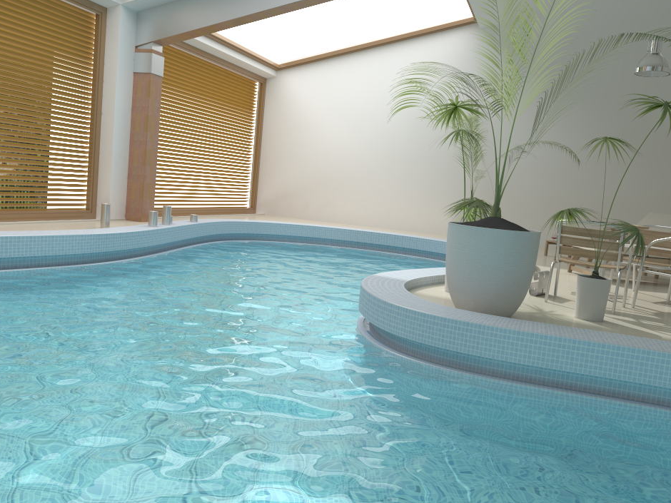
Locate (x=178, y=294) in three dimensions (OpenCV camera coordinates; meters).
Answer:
(-1.40, 0.38, 5.62)

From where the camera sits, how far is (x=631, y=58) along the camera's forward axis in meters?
11.7

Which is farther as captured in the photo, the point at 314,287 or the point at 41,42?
the point at 41,42

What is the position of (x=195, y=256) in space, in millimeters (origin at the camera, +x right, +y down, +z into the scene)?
(-1808, 65, 8194)

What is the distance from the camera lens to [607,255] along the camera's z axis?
5.33m

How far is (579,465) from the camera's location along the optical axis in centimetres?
273

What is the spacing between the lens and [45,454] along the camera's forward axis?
236 centimetres

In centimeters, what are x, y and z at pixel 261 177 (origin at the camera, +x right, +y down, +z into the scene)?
(-166, -167, 1423)

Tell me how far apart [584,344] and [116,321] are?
10.1 ft

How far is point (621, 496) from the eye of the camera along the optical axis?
2.47 metres

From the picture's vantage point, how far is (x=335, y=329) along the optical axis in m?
4.83

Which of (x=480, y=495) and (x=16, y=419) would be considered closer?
(x=480, y=495)

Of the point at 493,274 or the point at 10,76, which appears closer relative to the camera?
the point at 493,274

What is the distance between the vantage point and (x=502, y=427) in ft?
10.2

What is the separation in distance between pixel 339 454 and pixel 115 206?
763cm

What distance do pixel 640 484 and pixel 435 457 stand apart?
84cm

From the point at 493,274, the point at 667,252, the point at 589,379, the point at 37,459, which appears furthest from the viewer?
the point at 667,252

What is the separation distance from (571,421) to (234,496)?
1.92 meters

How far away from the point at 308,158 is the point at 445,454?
37.9ft

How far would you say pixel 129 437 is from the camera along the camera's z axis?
2.58 meters

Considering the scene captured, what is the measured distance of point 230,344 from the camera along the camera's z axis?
412 centimetres

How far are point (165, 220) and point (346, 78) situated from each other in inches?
253

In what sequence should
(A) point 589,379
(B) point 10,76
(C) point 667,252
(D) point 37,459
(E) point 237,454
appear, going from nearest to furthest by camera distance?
(D) point 37,459
(E) point 237,454
(A) point 589,379
(C) point 667,252
(B) point 10,76
